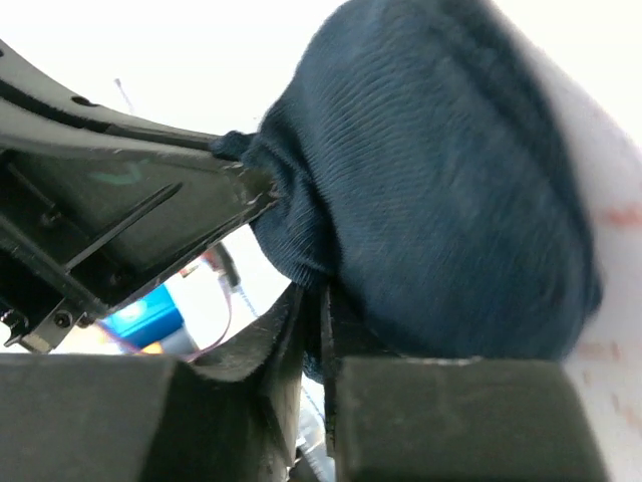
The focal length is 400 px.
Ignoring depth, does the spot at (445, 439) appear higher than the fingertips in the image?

No.

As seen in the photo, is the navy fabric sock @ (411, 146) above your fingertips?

Yes.

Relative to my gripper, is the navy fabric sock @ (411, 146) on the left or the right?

Looks like right.

